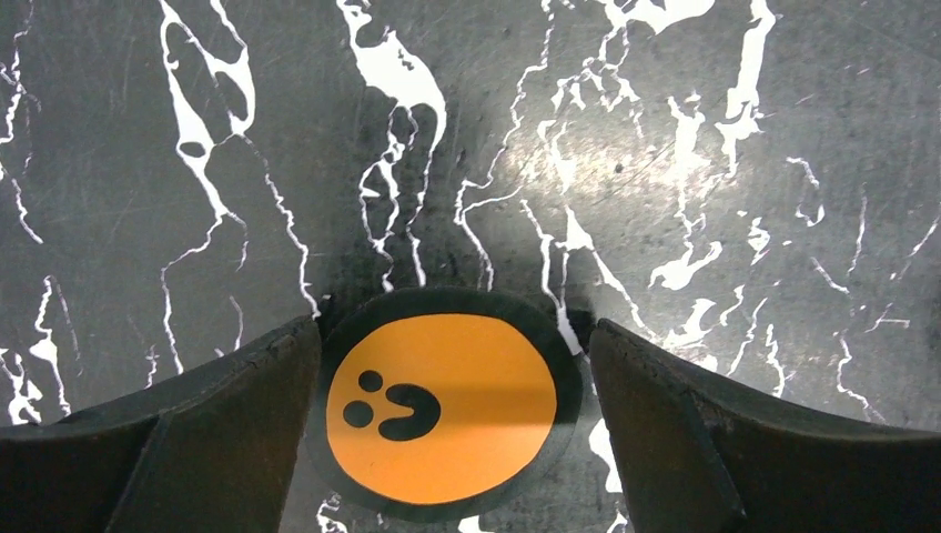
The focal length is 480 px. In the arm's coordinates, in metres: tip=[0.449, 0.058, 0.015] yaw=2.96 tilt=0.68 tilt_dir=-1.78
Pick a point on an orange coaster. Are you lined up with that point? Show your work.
Orange coaster: pixel (445, 411)
Spot straight below the gripper: (454, 327)
Offset right in the picture ≈ -0.003 m
Offset up in the picture ≈ -0.028 m
Picture right, in the arm's axes = (cos(yaw), sin(yaw)) = (cos(2.96), sin(2.96)) = (-0.984, 0.181)
Picture up, in the arm's axes = (-sin(yaw), cos(yaw)) = (-0.181, -0.984)
Move = offset right × picture right + offset up × picture up = -0.003 × (-0.984, 0.181) + (-0.028) × (-0.181, -0.984) = (0.008, 0.027) m
Goal = tip + move = (0.449, 0.058) + (0.008, 0.027) = (0.457, 0.085) m
Length of the move = √(0.008² + 0.027²) = 0.028 m
Lined up (within 0.02 m)? 0.028 ≥ 0.02, so no
